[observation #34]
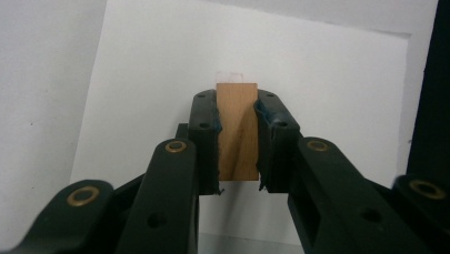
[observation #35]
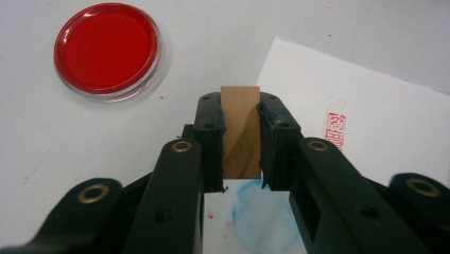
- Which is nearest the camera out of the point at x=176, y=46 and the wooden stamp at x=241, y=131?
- Going with the wooden stamp at x=241, y=131.
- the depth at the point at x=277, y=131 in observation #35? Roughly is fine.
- Maybe 81 mm.
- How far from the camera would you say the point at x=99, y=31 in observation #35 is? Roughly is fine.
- Around 175 mm.
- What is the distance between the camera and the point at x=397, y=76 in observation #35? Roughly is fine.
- It's about 175 mm away.
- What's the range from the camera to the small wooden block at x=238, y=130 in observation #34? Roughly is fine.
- 97 mm or so.
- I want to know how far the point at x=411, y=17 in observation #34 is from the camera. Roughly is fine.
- It's about 121 mm away.
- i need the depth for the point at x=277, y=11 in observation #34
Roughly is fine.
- I'd say 115 mm.
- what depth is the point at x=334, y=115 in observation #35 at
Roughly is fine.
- It's about 168 mm away.
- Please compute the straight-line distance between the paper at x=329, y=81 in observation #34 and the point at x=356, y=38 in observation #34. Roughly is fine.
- 26 mm
